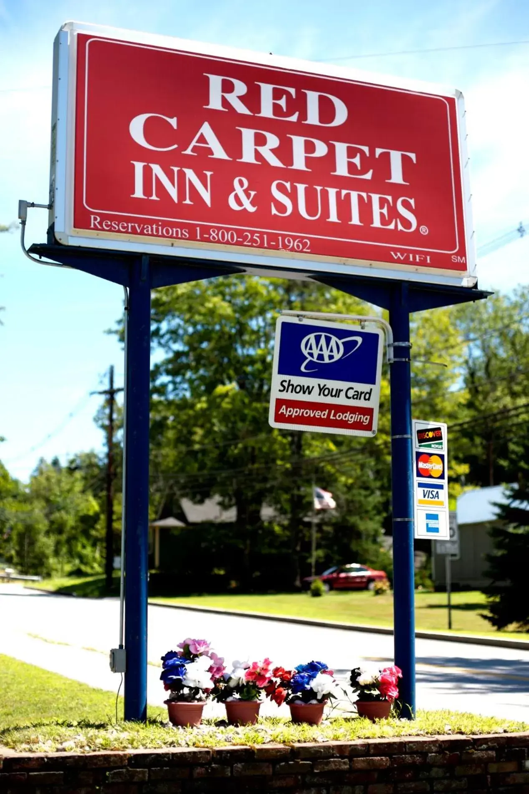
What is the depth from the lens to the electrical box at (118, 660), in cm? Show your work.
Opposite edges: (119, 647), (119, 673)
Physical size across the view ≈ 18.9 cm
Apparent size = 673 − 647 = 26 px
Focal length ≈ 970 px
Distance from the camera = focal length × physical size / apparent size = 970 × 18.9 / 26 = 705.1 cm
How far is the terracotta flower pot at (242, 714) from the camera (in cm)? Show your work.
Opposite edges: (224, 705), (260, 705)
Physical size across the view ≈ 24.1 cm
Apparent size = 260 − 224 = 36 px
Distance from the camera = focal length × physical size / apparent size = 970 × 24.1 / 36 = 649.4 cm
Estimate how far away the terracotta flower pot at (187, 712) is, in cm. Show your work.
Opposite edges: (165, 702), (204, 704)
Physical size across the view ≈ 26.0 cm
Apparent size = √((204 − 165)² + (704 − 702)²) = 39 px
Distance from the camera = focal length × physical size / apparent size = 970 × 26.0 / 39 = 646.7 cm
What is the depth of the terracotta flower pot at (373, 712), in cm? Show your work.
Opposite edges: (355, 705), (391, 705)
Physical size across the view ≈ 26.0 cm
Apparent size = 391 − 355 = 36 px
Distance from the camera = focal length × physical size / apparent size = 970 × 26.0 / 36 = 700.6 cm
